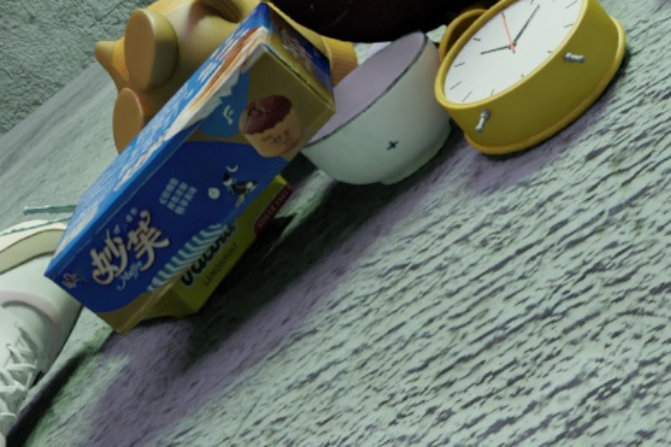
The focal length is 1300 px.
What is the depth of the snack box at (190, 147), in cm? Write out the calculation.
Opposite edges: (310, 43), (76, 299)
True size ≈ 23.4 cm
Size in the image = sqrt((310 - 76)^2 + (299 - 43)^2) = 347 px
Distance from the camera = focal length * true size / size in the image = 1300 * 23.4 / 347 = 87.7 cm
